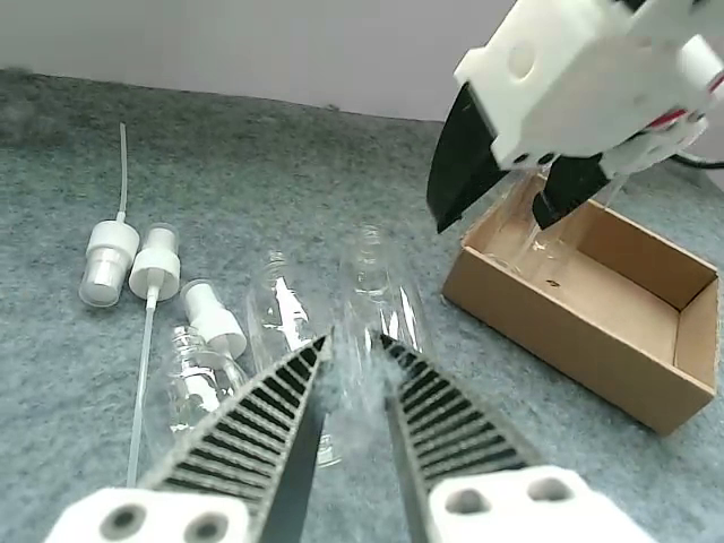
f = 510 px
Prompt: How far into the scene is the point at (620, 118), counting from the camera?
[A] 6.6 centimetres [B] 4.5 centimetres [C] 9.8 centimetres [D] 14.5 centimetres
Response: D

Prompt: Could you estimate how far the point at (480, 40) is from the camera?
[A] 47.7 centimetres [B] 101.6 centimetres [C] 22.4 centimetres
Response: A

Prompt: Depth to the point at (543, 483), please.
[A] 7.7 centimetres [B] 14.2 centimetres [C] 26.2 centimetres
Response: A

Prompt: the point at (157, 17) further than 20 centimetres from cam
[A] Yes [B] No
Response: A

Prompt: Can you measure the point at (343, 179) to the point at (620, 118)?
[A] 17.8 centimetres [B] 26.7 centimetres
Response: B

